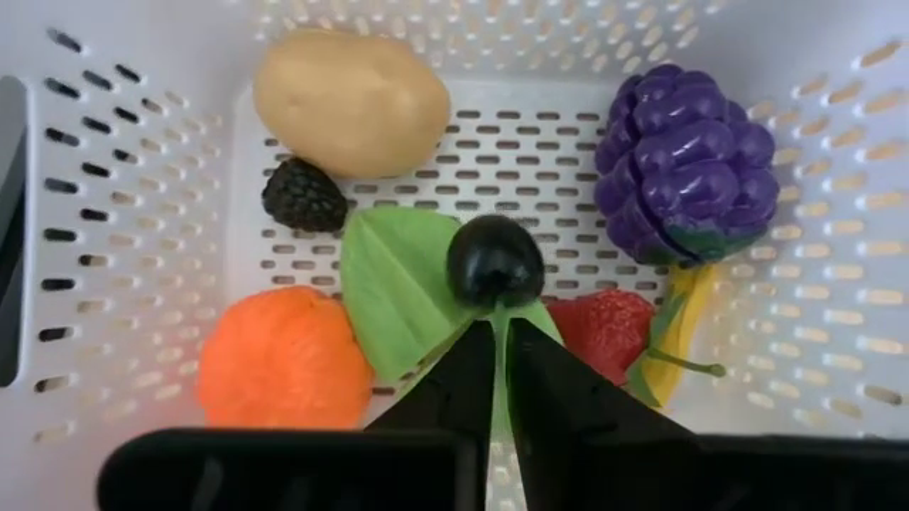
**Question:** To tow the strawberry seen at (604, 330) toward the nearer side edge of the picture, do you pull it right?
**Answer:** yes

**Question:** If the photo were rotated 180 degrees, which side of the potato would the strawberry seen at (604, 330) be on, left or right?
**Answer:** left

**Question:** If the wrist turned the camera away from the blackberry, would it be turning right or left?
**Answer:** right

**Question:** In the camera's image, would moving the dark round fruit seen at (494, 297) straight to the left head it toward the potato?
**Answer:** yes

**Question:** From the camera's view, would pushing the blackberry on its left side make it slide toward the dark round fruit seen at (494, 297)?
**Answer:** yes

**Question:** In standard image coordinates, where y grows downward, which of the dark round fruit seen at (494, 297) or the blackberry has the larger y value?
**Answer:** the dark round fruit

